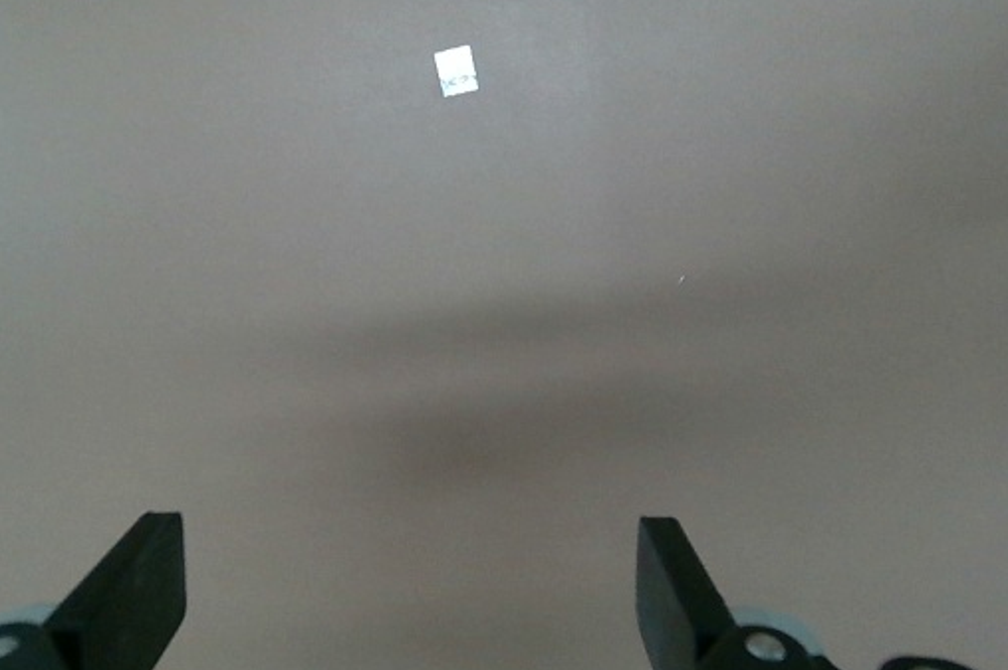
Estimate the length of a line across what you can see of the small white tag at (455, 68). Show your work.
Real size: about 3.2 cm
Opposite edges: (451, 48), (461, 94)
Size in pixels = sqrt((461 - 451)^2 + (94 - 48)^2) = 47 px
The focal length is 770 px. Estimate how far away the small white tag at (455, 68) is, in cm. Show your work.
Depth = focal length * real size / size in pixels = 770 * 3.2 / 47 = 52.4 cm
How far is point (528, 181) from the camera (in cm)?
52.1
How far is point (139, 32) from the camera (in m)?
0.525
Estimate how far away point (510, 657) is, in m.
0.559
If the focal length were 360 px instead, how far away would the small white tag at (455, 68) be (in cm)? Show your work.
Depth = focal length * real size / size in pixels = 360 * 3.2 / 47 = 24.5 cm
